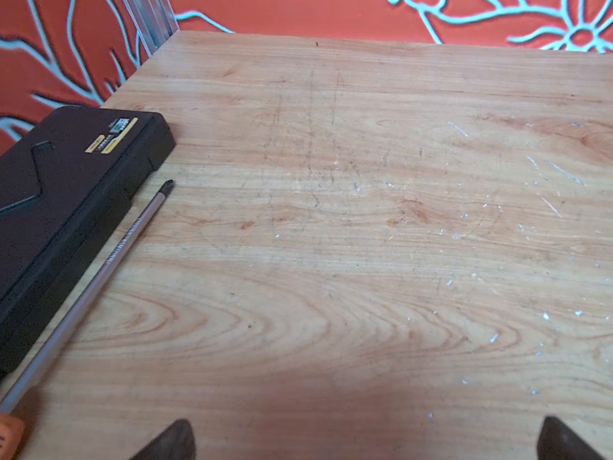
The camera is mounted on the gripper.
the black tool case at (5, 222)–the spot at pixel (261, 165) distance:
0.15 m.
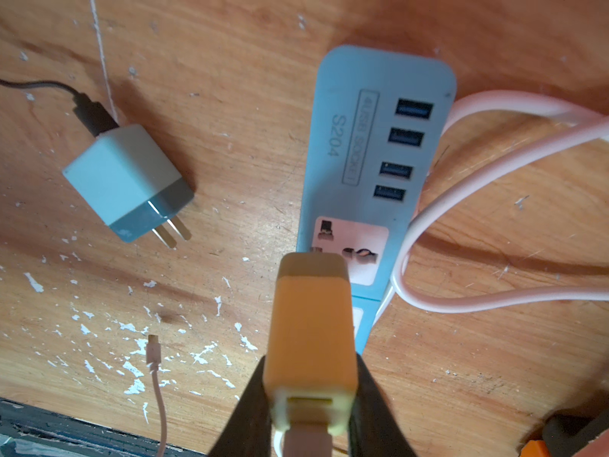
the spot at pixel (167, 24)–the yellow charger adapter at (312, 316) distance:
0.13 m.
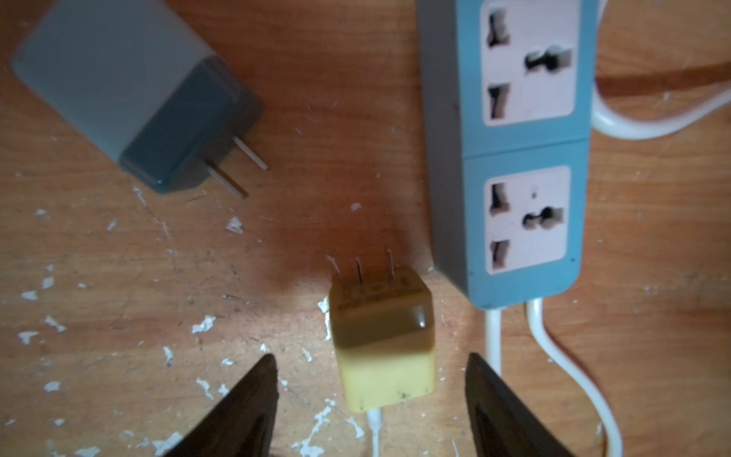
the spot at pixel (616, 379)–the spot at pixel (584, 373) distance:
0.04 m.
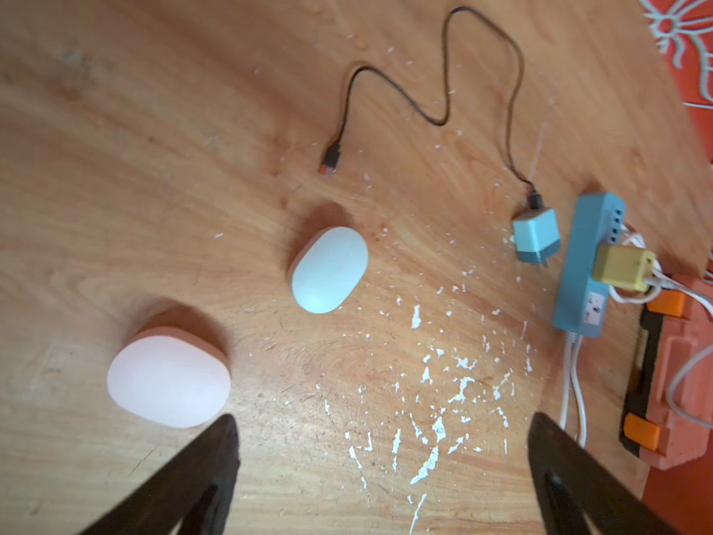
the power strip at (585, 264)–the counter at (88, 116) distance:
0.44 m.
